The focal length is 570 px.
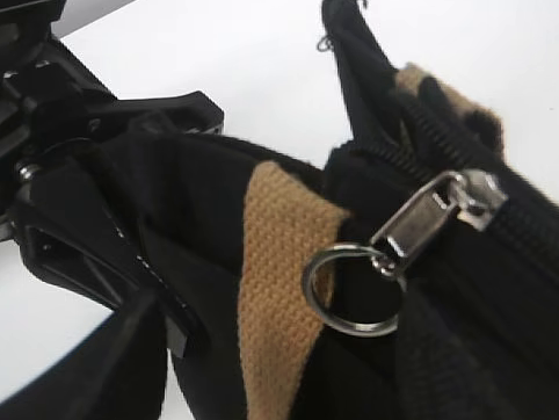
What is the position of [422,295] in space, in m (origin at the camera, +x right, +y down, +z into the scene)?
(0.027, 0.016, 0.108)

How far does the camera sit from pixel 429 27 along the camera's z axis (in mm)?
434

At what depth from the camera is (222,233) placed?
142 mm

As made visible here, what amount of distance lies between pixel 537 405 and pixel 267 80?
400mm

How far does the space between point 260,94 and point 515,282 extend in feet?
1.217

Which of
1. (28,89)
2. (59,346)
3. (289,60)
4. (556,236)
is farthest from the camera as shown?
(289,60)

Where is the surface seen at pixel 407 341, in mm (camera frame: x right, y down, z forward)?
(25, 25, 110)

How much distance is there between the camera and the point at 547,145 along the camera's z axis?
0.332 m

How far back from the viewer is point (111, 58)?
0.551 m

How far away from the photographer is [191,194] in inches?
5.70

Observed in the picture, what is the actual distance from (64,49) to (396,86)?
15.9 cm

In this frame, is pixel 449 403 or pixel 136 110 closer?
pixel 449 403

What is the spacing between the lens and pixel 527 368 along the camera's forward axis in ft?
0.283

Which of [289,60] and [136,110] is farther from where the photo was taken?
[289,60]

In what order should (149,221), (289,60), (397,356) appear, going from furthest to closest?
(289,60), (149,221), (397,356)

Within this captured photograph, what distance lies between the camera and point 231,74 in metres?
0.472

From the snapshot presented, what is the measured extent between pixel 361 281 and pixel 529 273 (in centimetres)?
3.7

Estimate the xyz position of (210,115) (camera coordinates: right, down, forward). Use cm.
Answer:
(-3.0, -4.1, 24.5)

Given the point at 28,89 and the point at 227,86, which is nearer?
the point at 28,89

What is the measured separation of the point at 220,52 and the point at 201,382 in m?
0.366

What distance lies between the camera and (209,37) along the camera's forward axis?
1.705 feet

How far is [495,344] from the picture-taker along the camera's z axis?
0.303 ft

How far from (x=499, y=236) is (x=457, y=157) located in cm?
1.6
